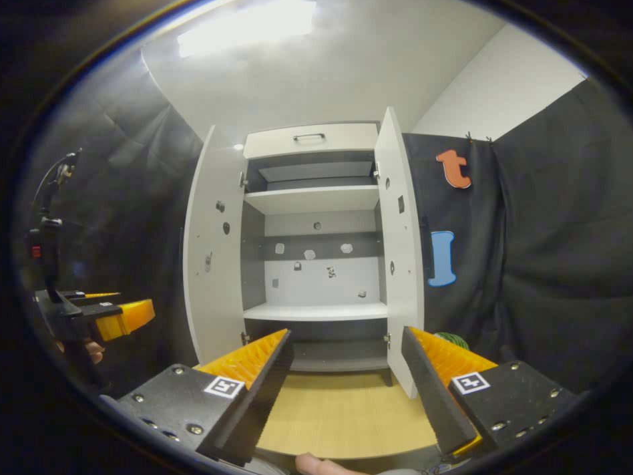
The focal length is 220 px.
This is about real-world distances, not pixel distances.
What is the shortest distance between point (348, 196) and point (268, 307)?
58.7 cm

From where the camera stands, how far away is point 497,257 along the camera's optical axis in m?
0.84

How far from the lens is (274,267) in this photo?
992 millimetres

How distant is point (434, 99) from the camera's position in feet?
5.34

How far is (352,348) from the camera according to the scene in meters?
0.78

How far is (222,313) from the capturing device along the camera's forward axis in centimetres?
52.9

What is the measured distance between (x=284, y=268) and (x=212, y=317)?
53.1cm

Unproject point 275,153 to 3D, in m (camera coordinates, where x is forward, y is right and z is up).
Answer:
(0.712, -0.156, 0.340)

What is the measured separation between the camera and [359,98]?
5.841 feet

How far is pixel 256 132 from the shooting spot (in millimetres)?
746

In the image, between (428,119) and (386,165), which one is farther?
(428,119)

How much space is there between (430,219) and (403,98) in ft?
6.00

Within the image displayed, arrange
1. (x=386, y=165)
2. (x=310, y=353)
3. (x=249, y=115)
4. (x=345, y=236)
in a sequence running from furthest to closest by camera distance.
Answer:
(x=249, y=115), (x=345, y=236), (x=310, y=353), (x=386, y=165)

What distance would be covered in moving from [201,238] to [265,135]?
0.52 meters

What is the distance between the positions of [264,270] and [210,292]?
1.606ft

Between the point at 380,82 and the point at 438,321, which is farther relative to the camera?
the point at 380,82

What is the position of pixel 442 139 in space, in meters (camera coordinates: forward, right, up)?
(1.011, 0.740, 0.696)

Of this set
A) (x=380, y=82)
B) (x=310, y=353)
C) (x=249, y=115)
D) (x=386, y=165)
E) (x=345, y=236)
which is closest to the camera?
(x=386, y=165)

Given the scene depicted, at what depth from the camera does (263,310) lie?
2.454ft

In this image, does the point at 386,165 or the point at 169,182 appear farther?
the point at 169,182

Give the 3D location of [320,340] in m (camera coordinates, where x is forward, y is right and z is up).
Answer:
(0.907, 0.007, -0.550)

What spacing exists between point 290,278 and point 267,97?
6.444 ft

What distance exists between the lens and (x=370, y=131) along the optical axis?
70.5 centimetres
